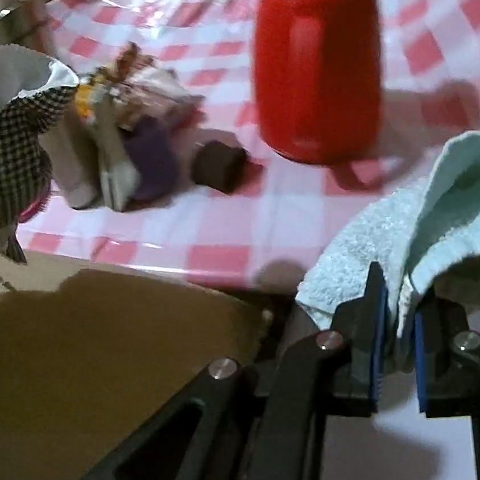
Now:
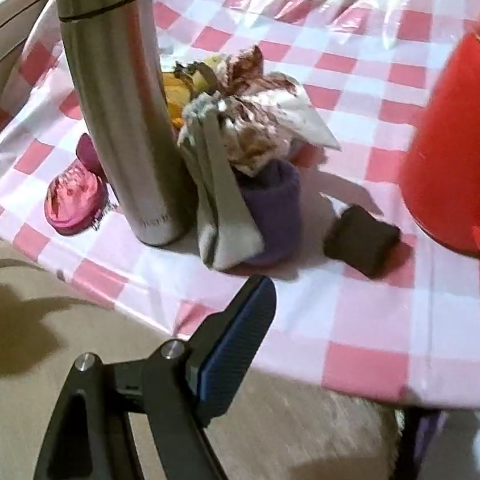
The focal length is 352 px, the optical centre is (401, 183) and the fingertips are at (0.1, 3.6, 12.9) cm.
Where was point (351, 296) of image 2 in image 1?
[212, 210]
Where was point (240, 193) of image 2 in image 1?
[120, 143]
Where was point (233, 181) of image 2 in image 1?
[117, 136]
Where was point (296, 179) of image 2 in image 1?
[159, 126]
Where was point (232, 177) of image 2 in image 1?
[116, 133]
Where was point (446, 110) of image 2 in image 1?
[257, 46]
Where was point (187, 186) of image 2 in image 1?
[98, 156]
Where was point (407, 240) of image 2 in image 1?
[262, 162]
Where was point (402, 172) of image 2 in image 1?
[258, 111]
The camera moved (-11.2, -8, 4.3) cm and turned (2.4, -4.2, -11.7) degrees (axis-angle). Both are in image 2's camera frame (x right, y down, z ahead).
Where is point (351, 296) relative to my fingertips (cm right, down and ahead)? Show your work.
In image 1: (212, 210)
Lens distortion: too large to triangulate
Estimated depth ≈ 24.6 cm
Right of the camera ≈ -3.6 cm
Down from the camera ≈ 8.2 cm
From the fingertips = (right, down, depth) - fingertips = (-3.6, 8.2, 24.6) - (0.1, 3.6, 12.9) = (-3.7, 4.6, 11.7) cm
Between the fingers? no
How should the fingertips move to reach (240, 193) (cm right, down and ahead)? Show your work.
In image 1: (120, 143)
Lens distortion: too large to triangulate
Estimated depth ≈ 21.1 cm
Right of the camera ≈ -10.4 cm
Down from the camera ≈ 0.6 cm
From the fingertips = (right, down, depth) - fingertips = (-10.4, 0.6, 21.1) - (0.1, 3.6, 12.9) = (-10.5, -3.0, 8.2) cm
Between the fingers? no
